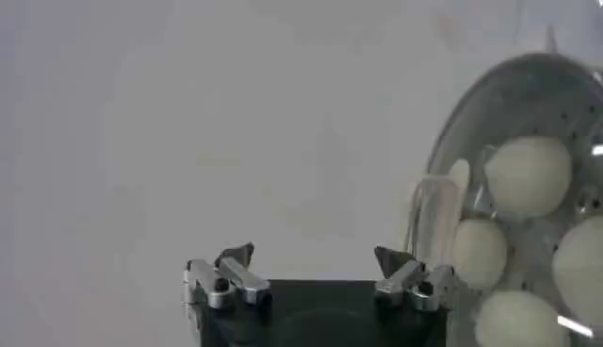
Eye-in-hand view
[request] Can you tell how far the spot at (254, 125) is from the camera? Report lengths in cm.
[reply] The depth is 61.6cm.
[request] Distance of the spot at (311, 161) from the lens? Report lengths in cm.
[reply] 61.9cm from the camera.
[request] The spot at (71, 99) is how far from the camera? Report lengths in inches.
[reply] It's 23.9in away.
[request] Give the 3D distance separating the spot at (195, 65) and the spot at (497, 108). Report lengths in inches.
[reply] My estimate is 20.7in.
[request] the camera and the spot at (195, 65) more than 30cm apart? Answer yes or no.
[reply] Yes
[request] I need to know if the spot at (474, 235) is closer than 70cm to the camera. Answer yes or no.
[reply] Yes
